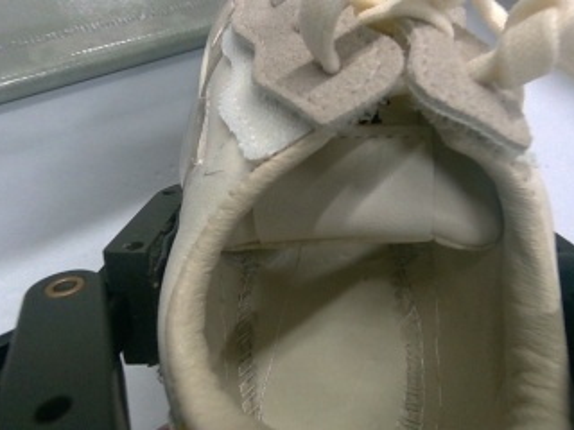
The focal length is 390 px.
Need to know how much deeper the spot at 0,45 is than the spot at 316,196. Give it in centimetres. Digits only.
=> 9.2
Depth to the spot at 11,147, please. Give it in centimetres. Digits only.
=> 14.3
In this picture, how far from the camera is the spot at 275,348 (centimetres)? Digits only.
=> 9.9
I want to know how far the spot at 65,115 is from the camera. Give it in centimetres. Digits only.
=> 15.2
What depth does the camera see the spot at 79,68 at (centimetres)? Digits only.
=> 15.7
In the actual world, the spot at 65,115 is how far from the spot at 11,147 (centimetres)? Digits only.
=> 2.2
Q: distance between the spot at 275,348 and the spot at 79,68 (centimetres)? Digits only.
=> 13.5
